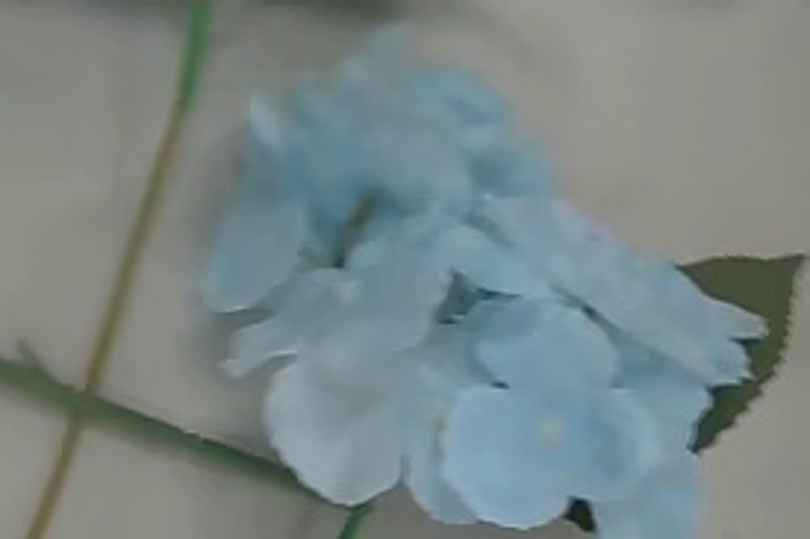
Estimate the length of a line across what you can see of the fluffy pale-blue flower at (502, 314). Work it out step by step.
True span ≈ 13.4 cm
Edges: (221, 215), (710, 388)
Span in pixels = √((710 − 221)² + (388 − 215)²) = 519 px
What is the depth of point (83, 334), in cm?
31.3
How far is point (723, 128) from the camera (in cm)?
43.3
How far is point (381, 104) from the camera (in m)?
0.300
